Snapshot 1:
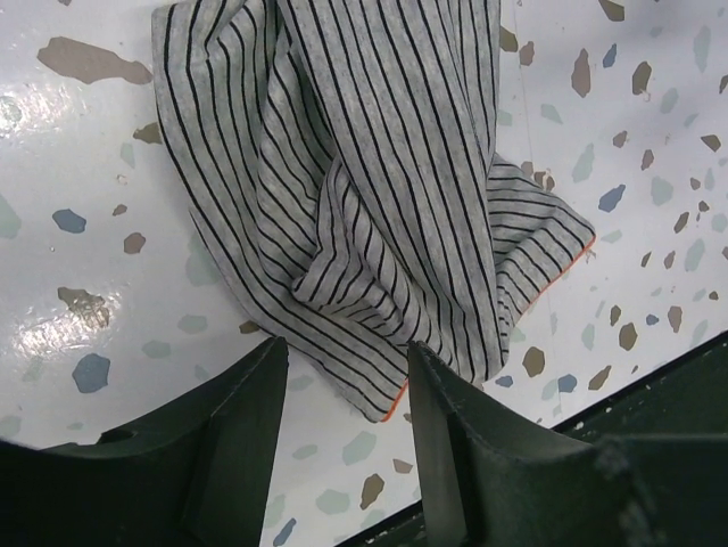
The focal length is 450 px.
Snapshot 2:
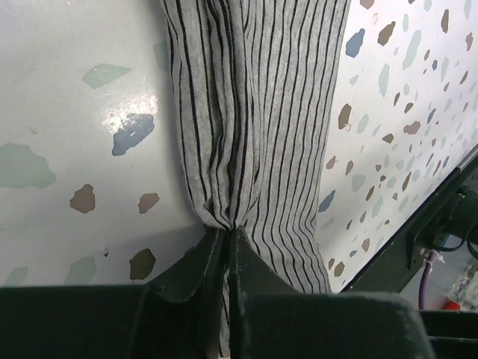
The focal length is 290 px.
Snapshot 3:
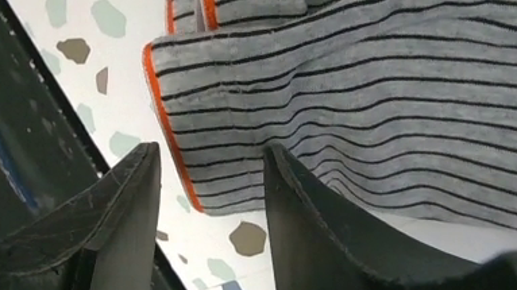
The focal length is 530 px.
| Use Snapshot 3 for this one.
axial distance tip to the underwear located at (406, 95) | 1 cm |
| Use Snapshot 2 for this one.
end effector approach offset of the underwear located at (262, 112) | 4 cm |
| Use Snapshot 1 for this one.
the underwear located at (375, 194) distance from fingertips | 5 cm |
